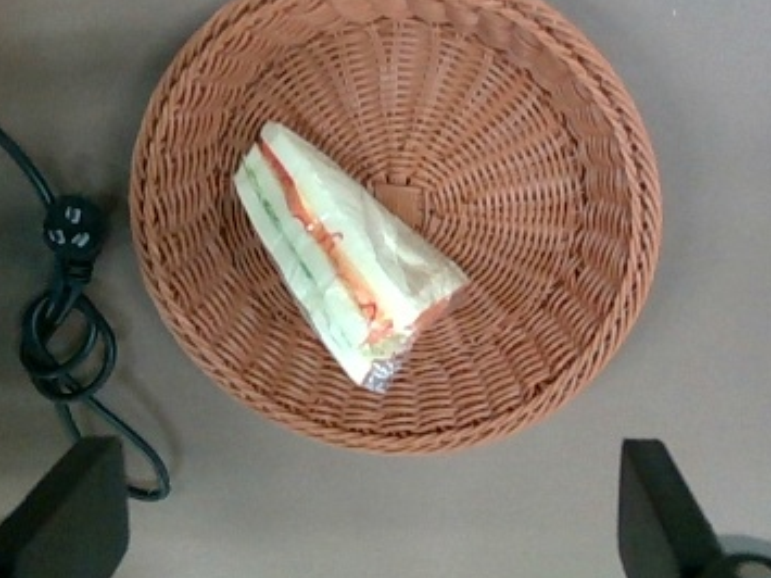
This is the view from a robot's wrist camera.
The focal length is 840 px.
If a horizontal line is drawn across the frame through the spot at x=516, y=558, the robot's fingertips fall above it.
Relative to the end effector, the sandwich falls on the left.
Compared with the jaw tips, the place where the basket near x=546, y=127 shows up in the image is higher.
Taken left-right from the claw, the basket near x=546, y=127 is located 2.9in to the right.
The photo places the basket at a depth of 19.3in.
